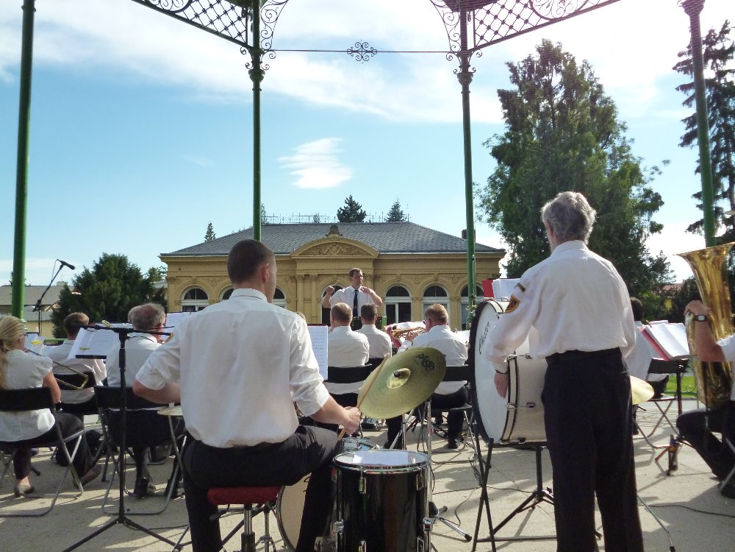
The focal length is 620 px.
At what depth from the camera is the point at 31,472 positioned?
259 inches

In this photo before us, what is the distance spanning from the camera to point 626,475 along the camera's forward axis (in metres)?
3.23

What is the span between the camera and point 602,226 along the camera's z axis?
31.3 metres

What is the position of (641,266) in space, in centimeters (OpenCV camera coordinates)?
(1429, -52, 3259)

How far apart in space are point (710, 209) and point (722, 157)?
1102 inches

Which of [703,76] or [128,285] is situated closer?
[703,76]

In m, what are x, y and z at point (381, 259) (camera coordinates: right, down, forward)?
(0.85, -0.99, 37.25)

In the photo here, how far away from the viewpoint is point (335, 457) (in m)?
3.31

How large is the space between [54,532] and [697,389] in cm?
505

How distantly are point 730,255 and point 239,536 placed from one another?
25.5 m

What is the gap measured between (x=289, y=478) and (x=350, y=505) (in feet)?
1.13

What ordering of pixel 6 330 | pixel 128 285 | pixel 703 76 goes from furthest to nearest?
pixel 128 285, pixel 703 76, pixel 6 330

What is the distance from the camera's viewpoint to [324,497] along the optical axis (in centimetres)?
335

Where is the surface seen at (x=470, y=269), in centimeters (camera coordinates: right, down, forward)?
(142, -10, 865)

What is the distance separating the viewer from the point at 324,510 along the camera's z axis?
333 cm

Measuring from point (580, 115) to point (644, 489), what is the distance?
107 ft

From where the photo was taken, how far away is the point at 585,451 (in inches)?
121

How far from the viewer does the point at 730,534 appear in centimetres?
417

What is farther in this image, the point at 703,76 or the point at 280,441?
the point at 703,76

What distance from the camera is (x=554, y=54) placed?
35.2m

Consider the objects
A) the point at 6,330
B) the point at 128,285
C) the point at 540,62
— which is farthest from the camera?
the point at 128,285

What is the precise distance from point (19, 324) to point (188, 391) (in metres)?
3.31
